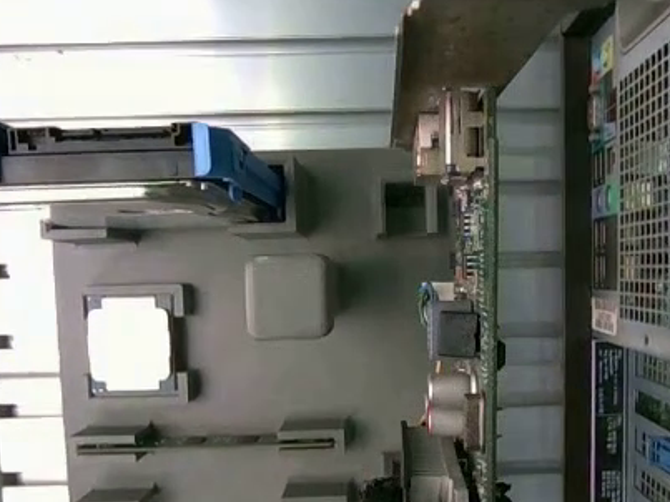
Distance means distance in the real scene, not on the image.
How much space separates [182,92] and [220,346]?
143 millimetres

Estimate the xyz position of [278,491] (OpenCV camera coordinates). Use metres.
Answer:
(-0.032, 0.135, 0.362)

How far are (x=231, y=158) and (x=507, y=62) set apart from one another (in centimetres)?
12.8

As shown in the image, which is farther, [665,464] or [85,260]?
[85,260]

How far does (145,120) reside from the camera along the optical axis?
384 millimetres

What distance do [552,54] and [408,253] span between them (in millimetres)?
135

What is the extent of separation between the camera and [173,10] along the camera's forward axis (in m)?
0.383

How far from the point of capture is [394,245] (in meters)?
0.363

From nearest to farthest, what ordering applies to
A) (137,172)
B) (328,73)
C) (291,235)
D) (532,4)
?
1. (532,4)
2. (137,172)
3. (291,235)
4. (328,73)

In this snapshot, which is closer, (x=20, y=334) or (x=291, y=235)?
(x=291, y=235)

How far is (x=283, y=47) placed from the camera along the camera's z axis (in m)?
0.376

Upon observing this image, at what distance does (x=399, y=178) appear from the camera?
12.88 inches

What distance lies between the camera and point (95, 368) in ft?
1.178

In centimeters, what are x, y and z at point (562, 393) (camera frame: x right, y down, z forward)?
(12.5, 7.8, 34.4)

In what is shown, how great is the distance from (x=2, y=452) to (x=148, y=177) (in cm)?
25.4

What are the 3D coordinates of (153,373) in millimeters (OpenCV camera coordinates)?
(-97, 66, 357)

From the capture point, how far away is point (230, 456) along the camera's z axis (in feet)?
1.199

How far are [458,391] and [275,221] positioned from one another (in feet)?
0.683

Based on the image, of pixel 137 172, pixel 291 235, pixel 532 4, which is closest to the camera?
pixel 532 4

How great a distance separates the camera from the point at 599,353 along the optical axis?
1.112ft

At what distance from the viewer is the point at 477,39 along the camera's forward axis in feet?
0.336

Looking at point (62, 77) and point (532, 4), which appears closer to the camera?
point (532, 4)

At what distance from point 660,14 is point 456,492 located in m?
0.231
